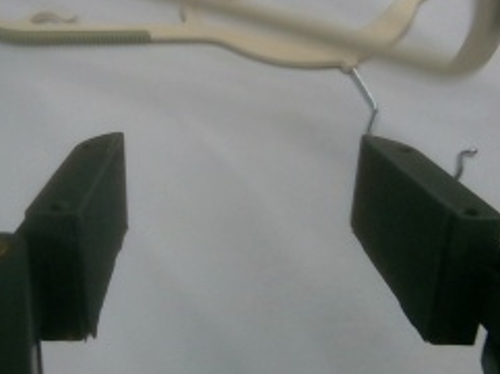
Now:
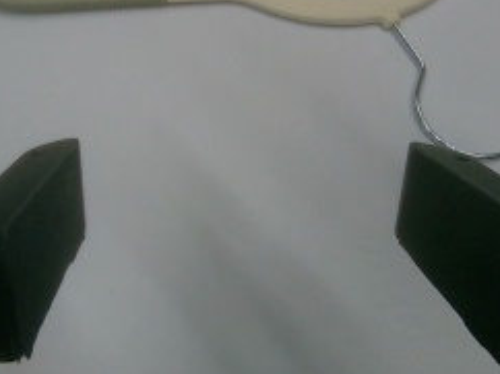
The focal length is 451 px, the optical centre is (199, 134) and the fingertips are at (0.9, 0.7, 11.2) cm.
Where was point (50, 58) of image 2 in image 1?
[43, 88]
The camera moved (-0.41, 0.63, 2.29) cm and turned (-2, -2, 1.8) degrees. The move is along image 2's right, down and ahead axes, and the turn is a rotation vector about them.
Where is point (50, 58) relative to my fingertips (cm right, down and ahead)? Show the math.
Match in image 1: (43, 88)
Lens distortion: small
With the camera's turn undone = (43, 88) rotated by (2, 2, -1.8) degrees = (58, 77)
Disparity in y = 77 - 58 = 19 px
Pixels from centre = 77 - 134 = -57 px
Depth = (focal length * move down - pixels from centre * move ahead) / disparity = (451 * 0.63 - (-57) * 2.29) / 19 = (284.13 - (-130.53)) / 19 = 414.66 / 19 = 21.8 cm
Right of the camera = (x - centre x) * depth / focal length = (50 - 199) * 21.8 / 451 = -7.2 cm
Down from the camera = (y - centre y) * depth / focal length = (58 - 134) * 21.8 / 451 = -3.7 cm
Offset = (right, down, depth) - fingertips = (-7.2, -3.7, 21.8) - (0.9, 0.7, 11.2) = (-8.1, -4.4, 10.6) cm
Between the fingers? no
